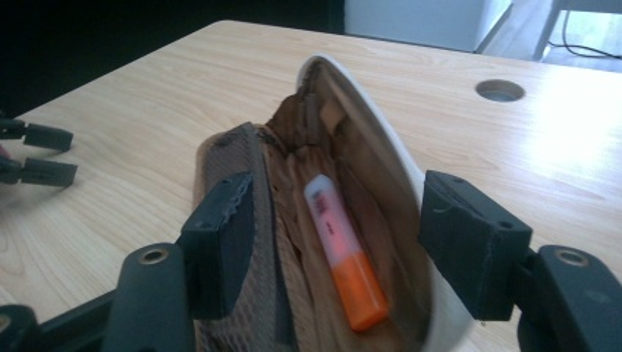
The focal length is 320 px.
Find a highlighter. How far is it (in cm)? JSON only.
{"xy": [364, 301], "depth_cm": 18.0}
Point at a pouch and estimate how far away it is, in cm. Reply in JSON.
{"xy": [305, 147], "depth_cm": 29.8}
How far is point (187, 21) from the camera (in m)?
0.792
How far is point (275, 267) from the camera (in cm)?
16.4
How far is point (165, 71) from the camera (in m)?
0.509
